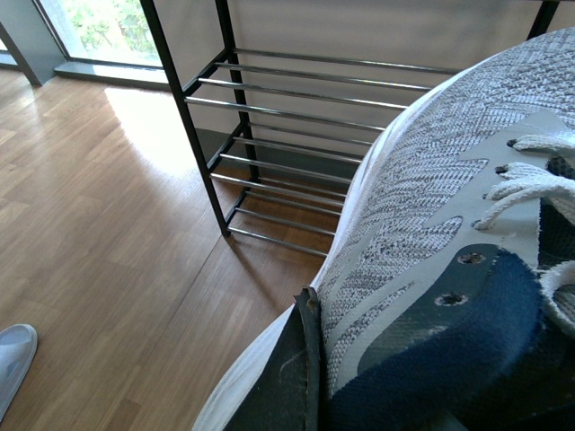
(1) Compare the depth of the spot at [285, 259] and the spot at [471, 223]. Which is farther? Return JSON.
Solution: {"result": "spot at [285, 259]"}
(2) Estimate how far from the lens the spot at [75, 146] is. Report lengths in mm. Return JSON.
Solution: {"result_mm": 1297}
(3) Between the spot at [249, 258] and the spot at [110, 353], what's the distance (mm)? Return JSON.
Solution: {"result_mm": 371}
